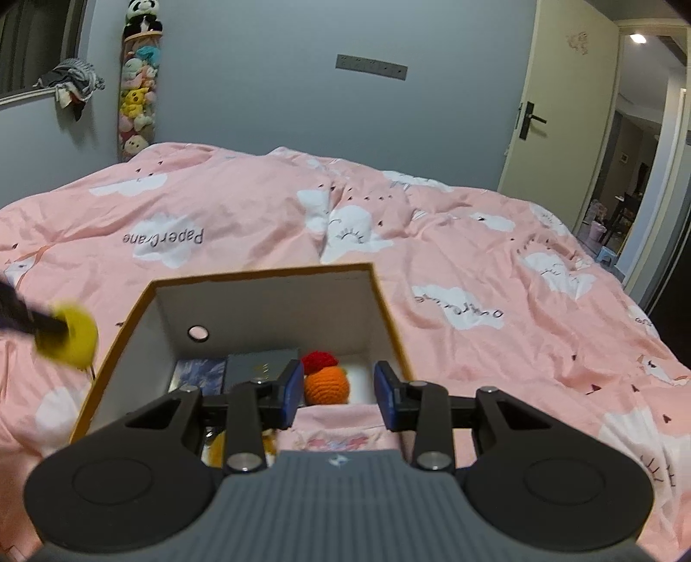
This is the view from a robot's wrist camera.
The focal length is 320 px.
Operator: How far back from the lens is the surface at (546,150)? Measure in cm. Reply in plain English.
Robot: The camera is 165.2 cm from the surface at (546,150).
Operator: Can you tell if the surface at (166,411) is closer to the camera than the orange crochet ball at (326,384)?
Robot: yes
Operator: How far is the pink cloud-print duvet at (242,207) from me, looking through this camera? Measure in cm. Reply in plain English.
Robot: Looks like 52.1 cm.
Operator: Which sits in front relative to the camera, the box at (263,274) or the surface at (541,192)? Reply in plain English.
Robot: The box at (263,274) is nearer the lens.
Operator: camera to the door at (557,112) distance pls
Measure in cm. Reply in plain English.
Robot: I'd say 149.2 cm.
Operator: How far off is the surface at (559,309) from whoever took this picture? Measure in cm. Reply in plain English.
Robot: 49.4 cm from the camera.
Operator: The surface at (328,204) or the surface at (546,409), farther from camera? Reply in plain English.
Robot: The surface at (328,204), it's more distant.
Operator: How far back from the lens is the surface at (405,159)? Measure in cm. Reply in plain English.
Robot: Its depth is about 189.9 cm.
